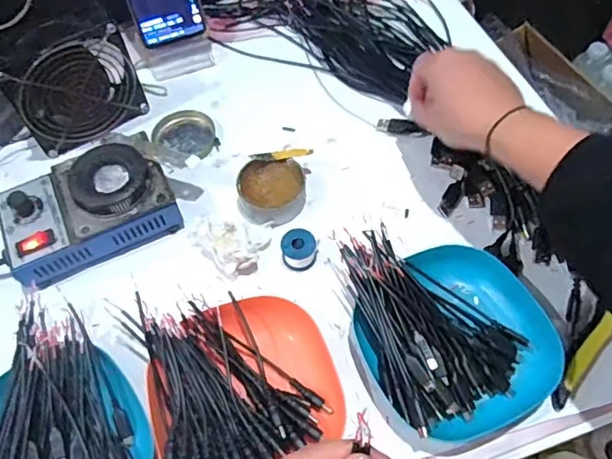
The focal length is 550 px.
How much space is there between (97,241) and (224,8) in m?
0.354

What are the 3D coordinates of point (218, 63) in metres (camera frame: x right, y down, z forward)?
(-0.101, -0.191, 0.626)

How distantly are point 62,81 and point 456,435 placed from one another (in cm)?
46.7

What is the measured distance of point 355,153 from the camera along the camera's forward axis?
0.548 meters

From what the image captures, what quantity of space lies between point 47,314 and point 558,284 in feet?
1.362

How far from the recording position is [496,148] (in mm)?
405

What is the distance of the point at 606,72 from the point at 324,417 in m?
0.886

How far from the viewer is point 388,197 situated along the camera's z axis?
0.520m

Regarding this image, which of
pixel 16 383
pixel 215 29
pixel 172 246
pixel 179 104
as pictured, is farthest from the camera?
pixel 215 29

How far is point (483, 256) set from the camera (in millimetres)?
447

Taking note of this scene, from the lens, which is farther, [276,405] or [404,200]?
[404,200]

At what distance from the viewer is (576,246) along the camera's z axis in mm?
367

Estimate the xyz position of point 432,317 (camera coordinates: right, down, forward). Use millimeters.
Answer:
(97, 68, 426)

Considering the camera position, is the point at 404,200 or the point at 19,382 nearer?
the point at 19,382

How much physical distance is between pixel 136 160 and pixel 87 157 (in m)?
0.043

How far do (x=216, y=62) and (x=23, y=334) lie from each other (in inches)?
14.35

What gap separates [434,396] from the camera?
1.321 feet

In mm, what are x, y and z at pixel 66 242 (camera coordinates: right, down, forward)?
(-206, 11, 462)

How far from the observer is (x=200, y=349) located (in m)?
0.418

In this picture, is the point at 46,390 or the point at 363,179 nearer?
the point at 46,390

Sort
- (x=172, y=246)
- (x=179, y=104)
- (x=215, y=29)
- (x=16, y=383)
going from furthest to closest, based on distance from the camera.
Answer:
1. (x=215, y=29)
2. (x=179, y=104)
3. (x=172, y=246)
4. (x=16, y=383)

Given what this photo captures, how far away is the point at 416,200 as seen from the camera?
0.515 m

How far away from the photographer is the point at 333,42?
618 mm
